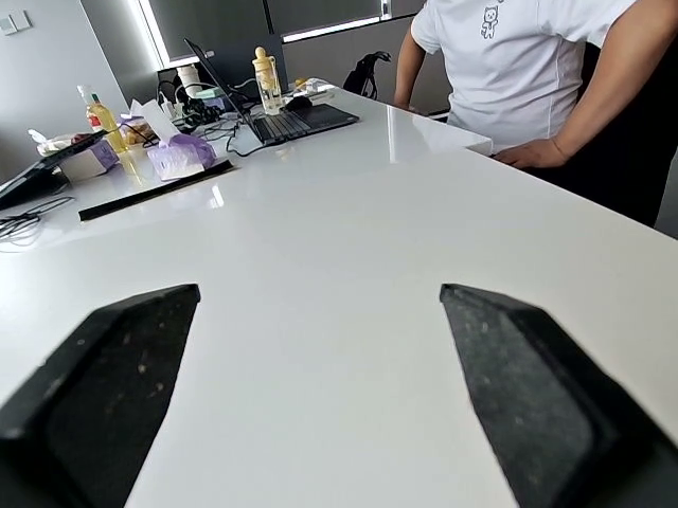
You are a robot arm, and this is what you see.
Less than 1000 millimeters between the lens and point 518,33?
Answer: Yes
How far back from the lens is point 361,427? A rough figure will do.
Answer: Around 178 millimeters
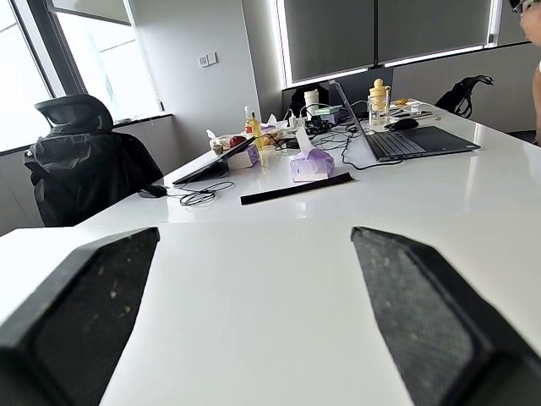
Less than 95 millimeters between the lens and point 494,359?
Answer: Yes
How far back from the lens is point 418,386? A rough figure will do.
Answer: Around 63 millimeters
